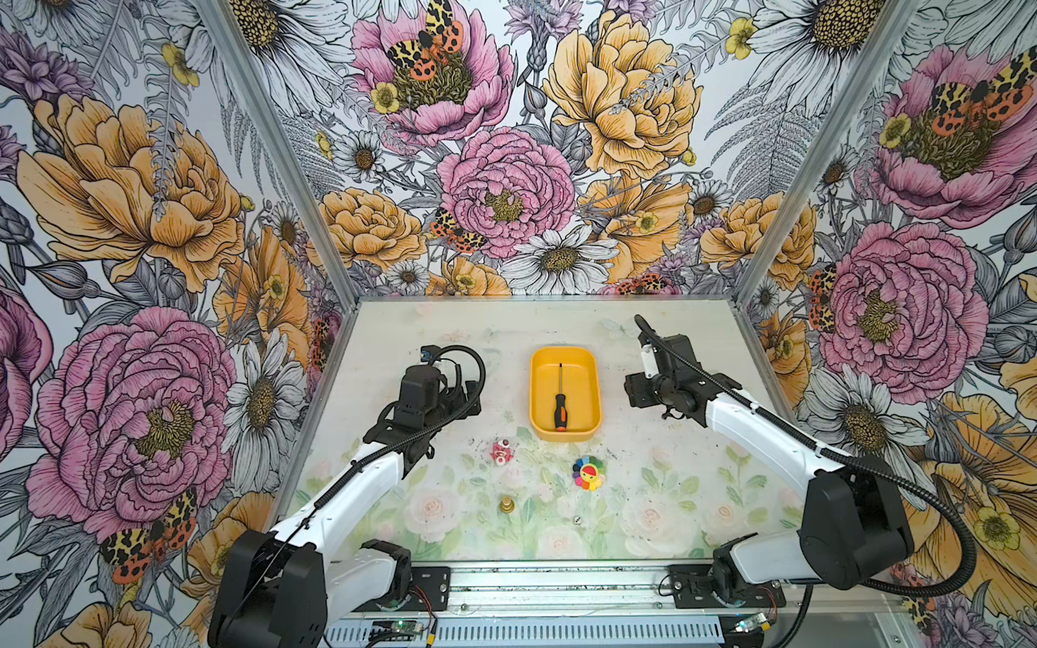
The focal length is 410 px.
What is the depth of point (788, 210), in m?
1.03
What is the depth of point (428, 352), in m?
0.75
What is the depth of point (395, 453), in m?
0.57
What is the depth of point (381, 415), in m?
0.66
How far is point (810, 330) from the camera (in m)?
0.99
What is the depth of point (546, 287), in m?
1.25
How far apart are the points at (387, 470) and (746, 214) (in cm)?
103.8
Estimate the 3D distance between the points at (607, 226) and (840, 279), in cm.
53.7
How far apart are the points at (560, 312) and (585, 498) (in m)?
0.55
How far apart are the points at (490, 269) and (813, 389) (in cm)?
88.3
